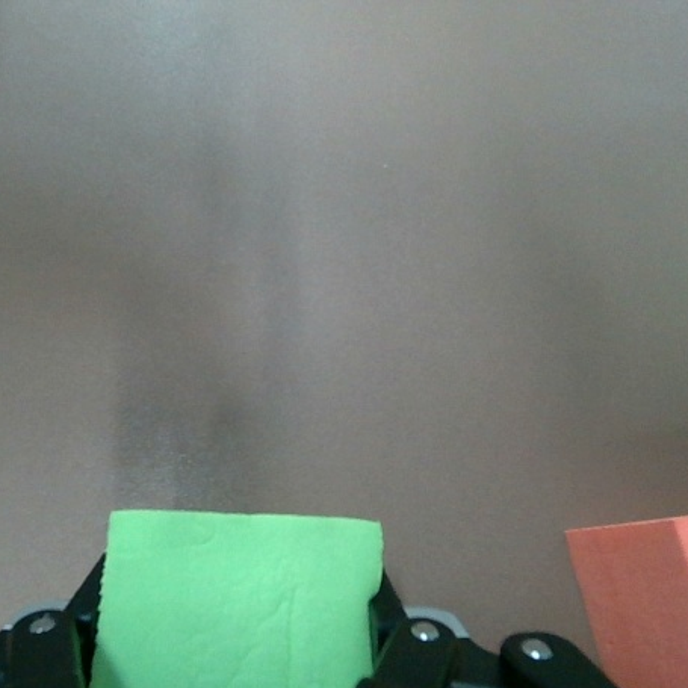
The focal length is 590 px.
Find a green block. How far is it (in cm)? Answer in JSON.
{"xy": [236, 613], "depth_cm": 12.0}
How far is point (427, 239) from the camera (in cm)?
23.7
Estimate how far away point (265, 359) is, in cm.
22.0
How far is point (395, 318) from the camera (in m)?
0.226
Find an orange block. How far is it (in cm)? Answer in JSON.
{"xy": [670, 585], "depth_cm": 14.7}
